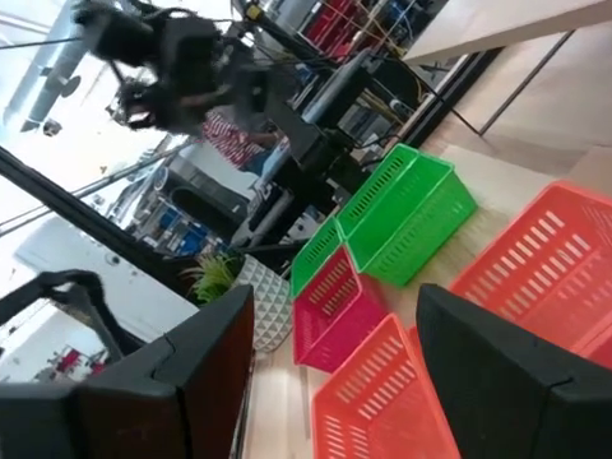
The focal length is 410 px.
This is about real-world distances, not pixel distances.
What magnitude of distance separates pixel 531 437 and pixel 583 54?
57.6 centimetres

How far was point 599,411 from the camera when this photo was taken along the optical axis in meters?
0.05

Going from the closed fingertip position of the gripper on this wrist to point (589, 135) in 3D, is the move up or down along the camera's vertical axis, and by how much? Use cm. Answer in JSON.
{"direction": "up", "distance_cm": 10.8}

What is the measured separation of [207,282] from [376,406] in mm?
423

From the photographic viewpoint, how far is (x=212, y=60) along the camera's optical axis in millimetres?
499

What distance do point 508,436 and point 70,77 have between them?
4.03 meters

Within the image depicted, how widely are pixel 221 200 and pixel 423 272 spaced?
1.93 m

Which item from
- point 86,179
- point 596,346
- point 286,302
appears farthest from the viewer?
point 86,179

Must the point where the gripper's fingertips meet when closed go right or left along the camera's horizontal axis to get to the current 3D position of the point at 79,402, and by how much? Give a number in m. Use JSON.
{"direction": "left", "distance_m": 0.029}

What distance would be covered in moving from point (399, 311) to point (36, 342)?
3.34 m

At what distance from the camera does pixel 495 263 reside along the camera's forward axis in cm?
30.7

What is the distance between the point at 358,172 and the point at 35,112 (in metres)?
3.54

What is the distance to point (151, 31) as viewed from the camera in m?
0.51

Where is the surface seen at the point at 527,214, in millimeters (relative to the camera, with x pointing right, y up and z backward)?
(156, 10, -294)

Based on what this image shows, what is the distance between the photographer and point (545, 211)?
29.1 centimetres

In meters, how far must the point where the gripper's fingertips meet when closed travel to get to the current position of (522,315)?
0.26

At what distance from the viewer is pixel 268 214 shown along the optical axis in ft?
4.41

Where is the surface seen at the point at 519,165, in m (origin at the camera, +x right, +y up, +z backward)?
(0.236, 0.071, -0.460)

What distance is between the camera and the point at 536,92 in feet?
1.75

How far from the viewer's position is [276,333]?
0.72 meters

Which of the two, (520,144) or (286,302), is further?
(286,302)

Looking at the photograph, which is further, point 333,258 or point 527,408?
point 333,258

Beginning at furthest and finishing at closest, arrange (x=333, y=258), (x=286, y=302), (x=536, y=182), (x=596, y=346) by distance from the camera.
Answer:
(x=286, y=302) → (x=333, y=258) → (x=536, y=182) → (x=596, y=346)

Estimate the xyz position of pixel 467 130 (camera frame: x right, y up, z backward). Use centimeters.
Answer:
(24.9, 15.3, -64.5)

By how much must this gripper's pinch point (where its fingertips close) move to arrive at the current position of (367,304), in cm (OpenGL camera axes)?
(5.8, -6.2, -34.3)

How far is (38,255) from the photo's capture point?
3.49 m

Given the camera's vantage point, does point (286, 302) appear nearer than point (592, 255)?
No
